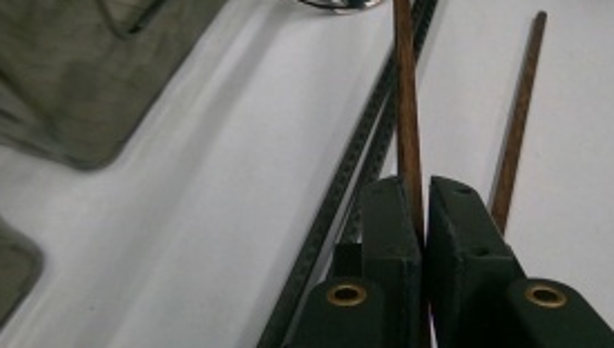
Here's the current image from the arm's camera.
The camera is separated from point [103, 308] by 15.6 centimeters.
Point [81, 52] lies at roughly 15.4 centimeters from the camera.
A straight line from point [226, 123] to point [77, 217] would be 6.1 centimeters long.
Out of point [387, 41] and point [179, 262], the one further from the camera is point [387, 41].
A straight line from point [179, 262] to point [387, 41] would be 12.7 centimeters long.
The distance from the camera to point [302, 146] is 18.5 centimeters.
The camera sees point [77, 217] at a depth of 17.4 centimeters.
